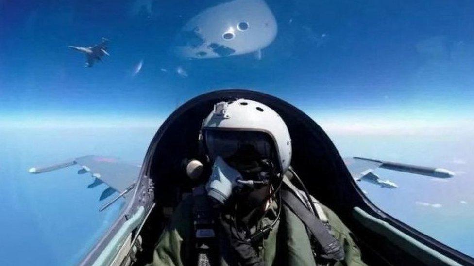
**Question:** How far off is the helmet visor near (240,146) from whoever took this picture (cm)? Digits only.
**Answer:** 94.2

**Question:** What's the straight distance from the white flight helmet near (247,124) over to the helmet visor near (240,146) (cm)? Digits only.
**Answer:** 7.1

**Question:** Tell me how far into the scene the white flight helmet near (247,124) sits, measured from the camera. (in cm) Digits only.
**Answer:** 94.3

